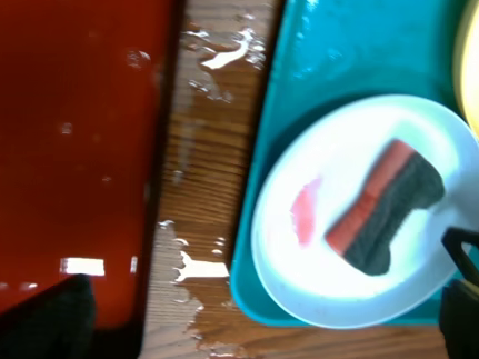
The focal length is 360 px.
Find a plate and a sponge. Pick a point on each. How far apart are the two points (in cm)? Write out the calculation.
Plate: at (337, 298), depth ≈ 29.8 cm
Sponge: at (403, 187), depth ≈ 24.8 cm
Gap across the image ≈ 10.1 cm
Depth gap = 29.8 − 24.8 = 5.0 cm
Distance = √(gap across the image² + depth gap²) = √(10.1² + 5.0²) = 11.3 cm
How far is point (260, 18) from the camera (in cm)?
21.6
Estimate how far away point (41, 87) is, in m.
0.196
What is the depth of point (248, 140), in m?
0.239
